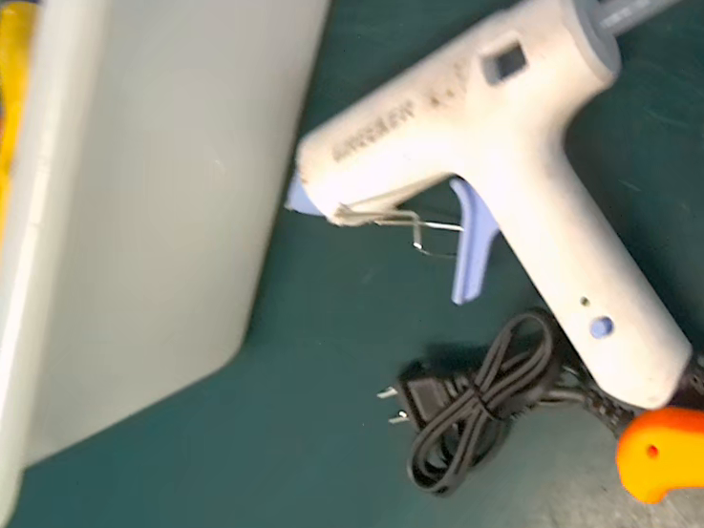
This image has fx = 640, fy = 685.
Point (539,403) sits 26.0 cm from the camera.
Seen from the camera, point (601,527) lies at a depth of 24.9 cm.
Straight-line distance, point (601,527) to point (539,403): 5.3 cm.
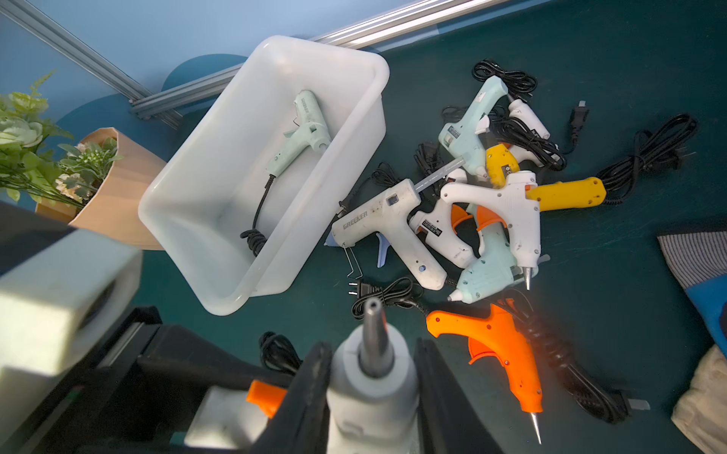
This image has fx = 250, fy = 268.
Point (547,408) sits 27.1 cm from the camera.
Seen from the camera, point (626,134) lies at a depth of 33.8 cm.
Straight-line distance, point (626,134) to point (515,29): 25.5 cm.
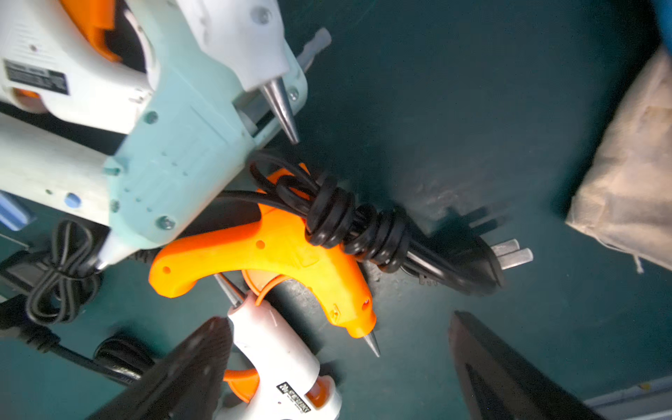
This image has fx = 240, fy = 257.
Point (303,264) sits 12.2 cm from the camera.
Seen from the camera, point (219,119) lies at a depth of 9.1 cm.
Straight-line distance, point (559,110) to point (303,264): 15.3 cm.
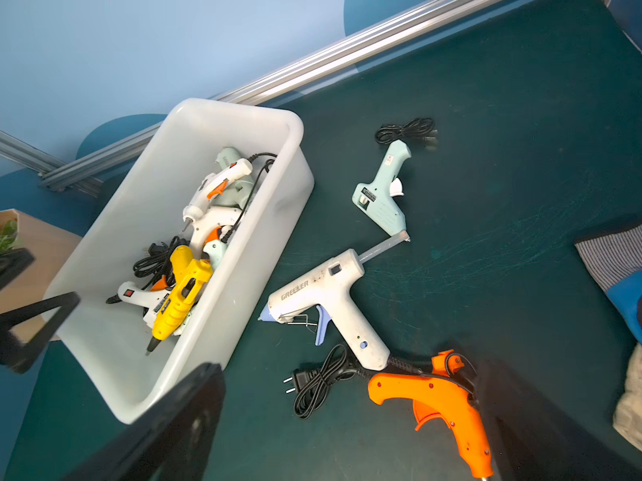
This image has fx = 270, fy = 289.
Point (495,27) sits 44.6 cm from the camera.
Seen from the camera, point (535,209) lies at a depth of 32.6 cm.
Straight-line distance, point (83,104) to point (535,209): 84.7 cm.
